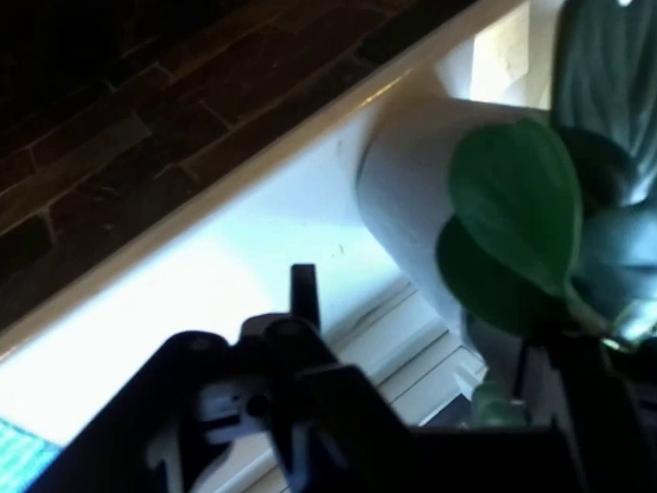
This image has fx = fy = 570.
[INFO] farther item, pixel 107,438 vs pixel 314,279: pixel 314,279
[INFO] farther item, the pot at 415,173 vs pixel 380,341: pixel 380,341
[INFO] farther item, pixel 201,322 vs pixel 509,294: pixel 201,322
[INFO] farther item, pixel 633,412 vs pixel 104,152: pixel 104,152
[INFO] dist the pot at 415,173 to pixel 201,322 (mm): 95
